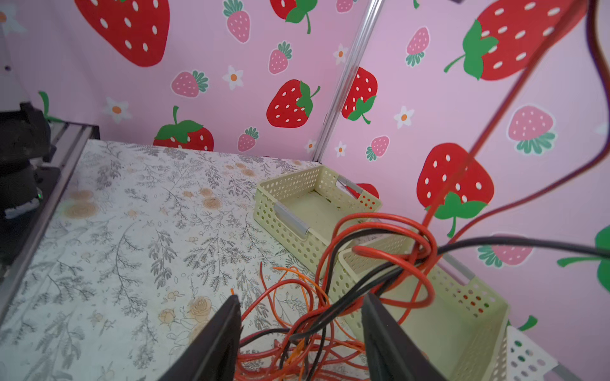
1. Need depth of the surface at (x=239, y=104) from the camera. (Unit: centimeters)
The camera is 69.6 cm from the surface at (x=239, y=104).
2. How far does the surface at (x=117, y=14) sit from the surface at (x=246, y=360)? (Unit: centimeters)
Approximately 68.2 cm.
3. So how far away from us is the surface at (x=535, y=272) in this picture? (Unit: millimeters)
It's 424 mm away.
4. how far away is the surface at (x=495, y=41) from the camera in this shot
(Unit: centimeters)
Roughly 48.3 cm from the viewpoint.
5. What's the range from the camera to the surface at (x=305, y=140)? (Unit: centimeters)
Its depth is about 89.7 cm.
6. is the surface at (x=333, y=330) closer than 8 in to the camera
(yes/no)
no
